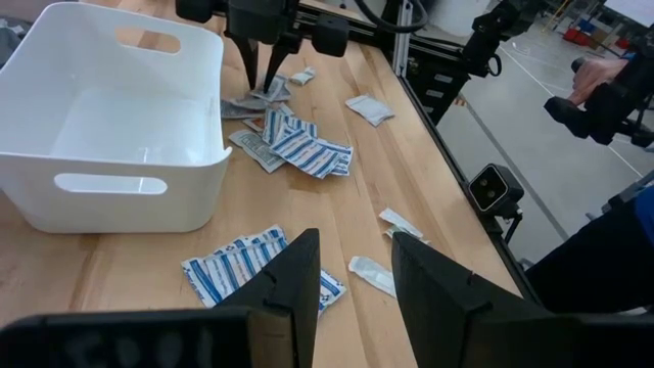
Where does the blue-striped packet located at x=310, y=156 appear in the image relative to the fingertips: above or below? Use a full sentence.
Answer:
The blue-striped packet located at x=310, y=156 appears above the fingertips in the image.
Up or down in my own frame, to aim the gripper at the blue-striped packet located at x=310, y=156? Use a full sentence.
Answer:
For pointing at the blue-striped packet located at x=310, y=156, the required vertical shift in the tool frame is down.
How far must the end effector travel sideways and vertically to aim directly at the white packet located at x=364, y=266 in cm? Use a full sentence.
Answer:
Lining the jaws up with the white packet located at x=364, y=266 requires a translation of 2.0 centimetres to the right and 10.9 centimetres down.
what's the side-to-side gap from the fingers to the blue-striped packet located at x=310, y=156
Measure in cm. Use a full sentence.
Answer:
Compared with the fingertips, the blue-striped packet located at x=310, y=156 sits off to the side by 3.2 centimetres to the left.
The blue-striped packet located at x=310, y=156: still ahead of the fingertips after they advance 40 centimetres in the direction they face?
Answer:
No
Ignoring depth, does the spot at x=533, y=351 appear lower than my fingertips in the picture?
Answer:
Yes.
